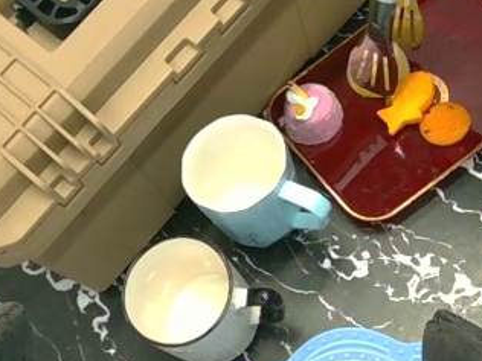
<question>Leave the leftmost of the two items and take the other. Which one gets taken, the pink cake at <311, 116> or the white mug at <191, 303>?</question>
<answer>the pink cake</answer>
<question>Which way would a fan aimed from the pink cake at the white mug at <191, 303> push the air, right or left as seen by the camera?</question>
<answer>left</answer>
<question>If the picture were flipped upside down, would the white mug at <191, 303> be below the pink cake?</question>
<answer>no</answer>
